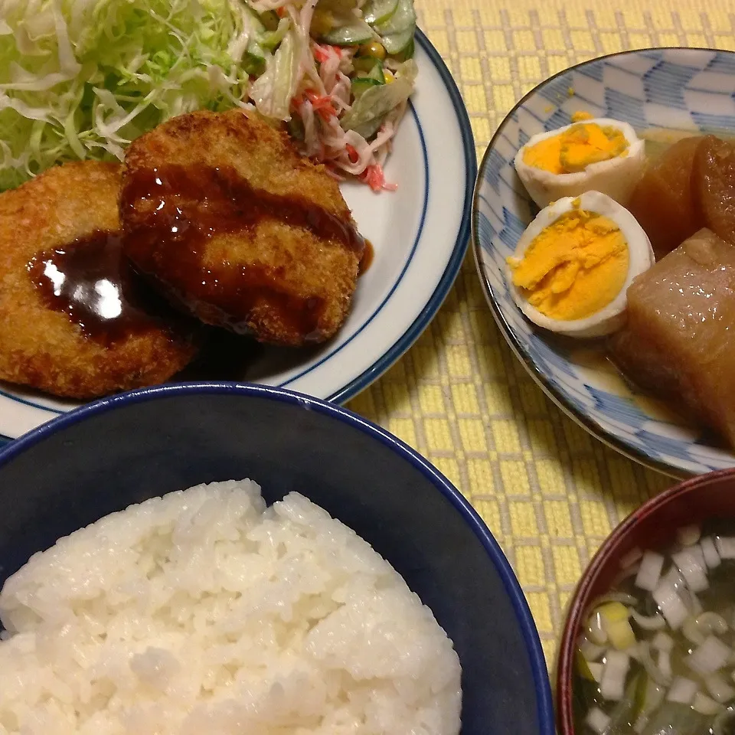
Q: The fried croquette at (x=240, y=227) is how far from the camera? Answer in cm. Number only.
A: 33.1
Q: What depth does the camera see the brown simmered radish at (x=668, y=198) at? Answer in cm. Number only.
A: 36.7
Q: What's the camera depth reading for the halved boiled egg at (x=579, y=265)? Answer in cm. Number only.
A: 35.4
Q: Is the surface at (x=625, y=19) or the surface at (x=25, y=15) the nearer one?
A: surface at (x=25, y=15)
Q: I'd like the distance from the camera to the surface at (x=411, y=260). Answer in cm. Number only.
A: 34.9
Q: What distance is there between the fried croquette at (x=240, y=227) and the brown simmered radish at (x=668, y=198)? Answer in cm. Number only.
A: 15.0
